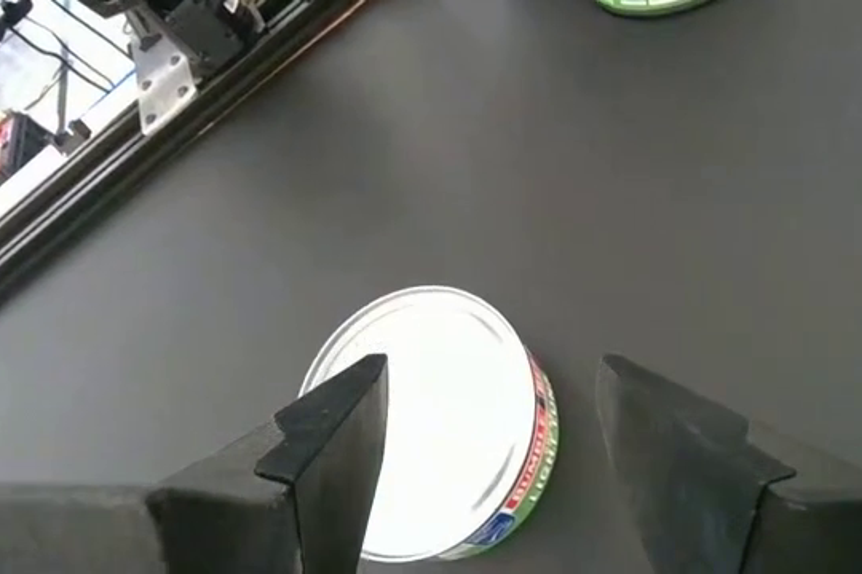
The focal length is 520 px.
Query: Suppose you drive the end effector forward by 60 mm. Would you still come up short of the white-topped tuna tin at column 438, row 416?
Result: Nope.
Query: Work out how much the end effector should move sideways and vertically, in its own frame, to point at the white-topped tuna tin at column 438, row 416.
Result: Left 14 mm, then down 33 mm.
